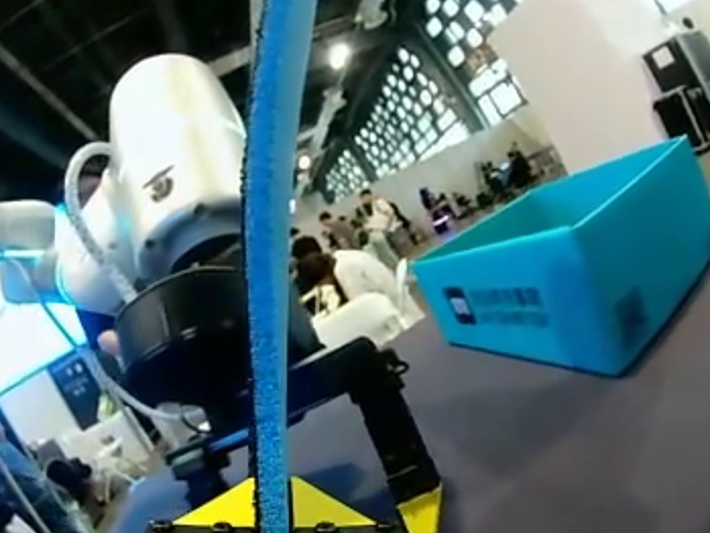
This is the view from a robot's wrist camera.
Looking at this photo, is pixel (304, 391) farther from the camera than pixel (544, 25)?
No
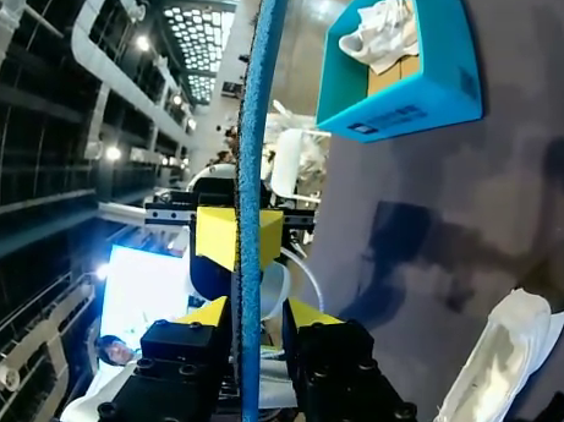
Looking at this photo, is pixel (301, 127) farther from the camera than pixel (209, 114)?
No
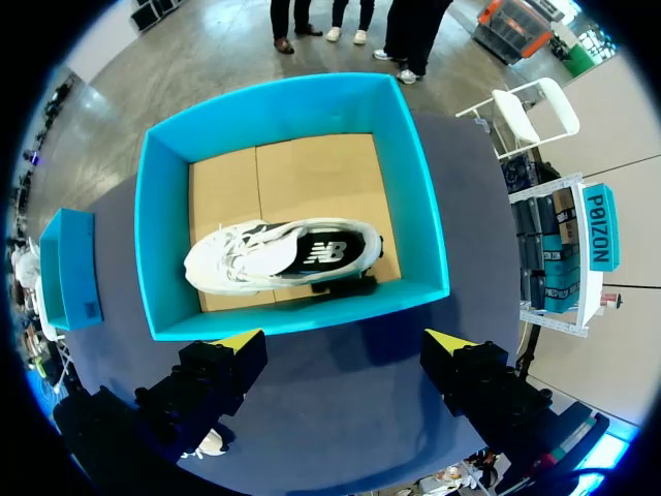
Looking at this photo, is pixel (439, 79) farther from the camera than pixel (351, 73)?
Yes
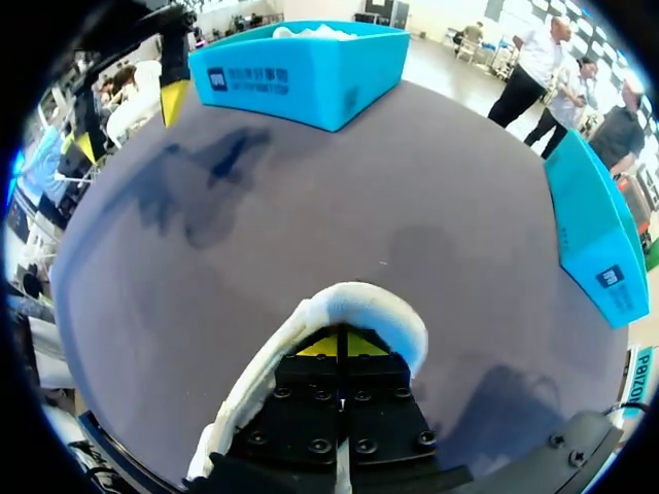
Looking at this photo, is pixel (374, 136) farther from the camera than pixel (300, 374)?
Yes
